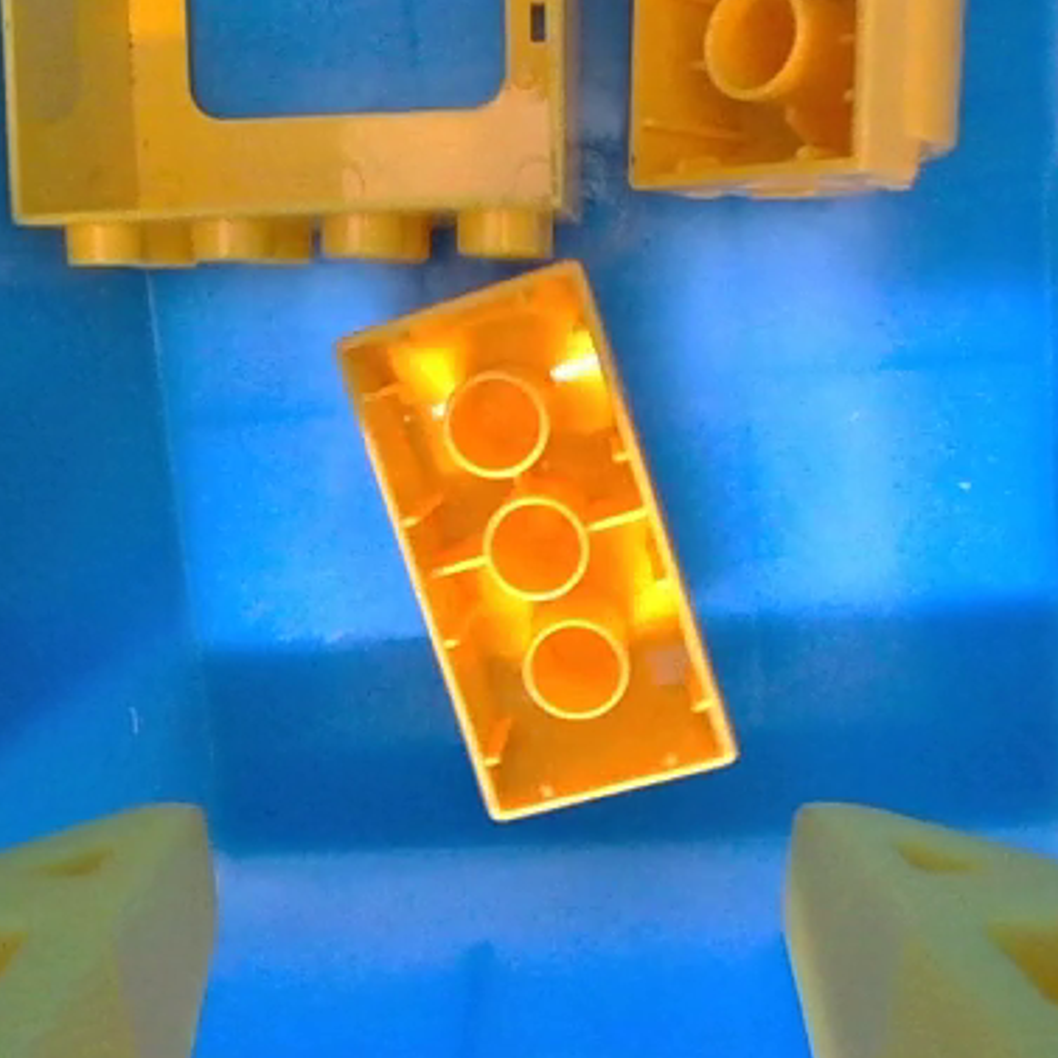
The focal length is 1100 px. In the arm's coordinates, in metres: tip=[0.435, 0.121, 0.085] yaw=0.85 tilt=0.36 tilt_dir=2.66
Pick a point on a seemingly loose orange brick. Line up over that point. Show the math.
Seemingly loose orange brick: pixel (534, 579)
Spot straight below the gripper: (527, 686)
Offset right in the image ≈ 0.000 m
Offset up in the image ≈ 0.013 m
Image right, in the arm's axes = (cos(yaw), sin(yaw)) = (cos(0.85), sin(0.85)) = (0.660, 0.751)
Image up, in the arm's axes = (-sin(yaw), cos(yaw)) = (-0.751, 0.660)
Move = offset right · image right + offset up · image up = 0.000 · (0.660, 0.751) + 0.013 · (-0.751, 0.660) = (-0.010, 0.009) m
Target = tip + move = (0.435, 0.121) + (-0.010, 0.009) = (0.425, 0.130) m
Length of the move = √((-0.010)² + 0.009²) = 0.013 m
Lined up before the move (within 0.02 m)? 0.013 < 0.02, so yes
